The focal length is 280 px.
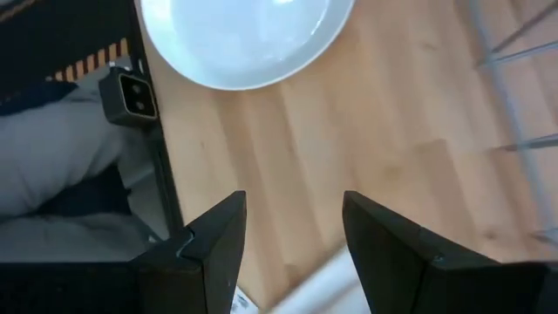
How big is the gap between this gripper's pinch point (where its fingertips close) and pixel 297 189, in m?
0.176

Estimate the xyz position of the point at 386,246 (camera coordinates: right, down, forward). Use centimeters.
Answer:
(2.9, 2.4, 7.4)

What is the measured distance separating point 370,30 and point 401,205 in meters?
0.171

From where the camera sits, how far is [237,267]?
0.290 ft

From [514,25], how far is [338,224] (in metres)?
0.239

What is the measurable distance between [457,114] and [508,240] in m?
0.117

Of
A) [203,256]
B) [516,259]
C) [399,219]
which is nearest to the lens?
[203,256]

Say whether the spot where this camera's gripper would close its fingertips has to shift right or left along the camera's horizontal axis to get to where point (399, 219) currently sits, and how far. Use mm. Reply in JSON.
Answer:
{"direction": "right", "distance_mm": 24}

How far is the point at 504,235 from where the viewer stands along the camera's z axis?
0.243 m

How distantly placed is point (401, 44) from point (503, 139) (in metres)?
0.125

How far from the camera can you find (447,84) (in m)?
0.261

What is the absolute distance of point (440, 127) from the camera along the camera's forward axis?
0.260 metres

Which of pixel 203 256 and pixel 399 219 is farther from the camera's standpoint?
pixel 399 219

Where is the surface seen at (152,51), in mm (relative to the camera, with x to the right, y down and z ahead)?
(-147, -119, 329)

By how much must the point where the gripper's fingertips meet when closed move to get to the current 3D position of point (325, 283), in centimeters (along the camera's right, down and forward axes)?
(3.3, 10.0, 15.0)

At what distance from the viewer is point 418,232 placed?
7.2 cm

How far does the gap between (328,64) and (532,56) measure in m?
0.177

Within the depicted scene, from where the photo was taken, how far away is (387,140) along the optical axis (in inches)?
10.60

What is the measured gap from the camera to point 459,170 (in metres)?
0.254

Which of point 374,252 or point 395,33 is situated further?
point 395,33

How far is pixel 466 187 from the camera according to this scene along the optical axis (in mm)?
252

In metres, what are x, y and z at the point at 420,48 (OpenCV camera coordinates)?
(0.135, -0.101, 0.268)

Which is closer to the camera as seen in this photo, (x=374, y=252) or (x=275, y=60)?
(x=374, y=252)

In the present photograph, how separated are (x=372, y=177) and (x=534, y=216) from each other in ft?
0.445

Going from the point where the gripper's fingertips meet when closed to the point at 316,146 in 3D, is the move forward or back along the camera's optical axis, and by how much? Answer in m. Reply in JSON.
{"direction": "forward", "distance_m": 0.174}

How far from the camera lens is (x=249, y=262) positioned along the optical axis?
0.290m

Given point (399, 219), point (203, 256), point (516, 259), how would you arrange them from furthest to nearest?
point (516, 259) > point (399, 219) > point (203, 256)
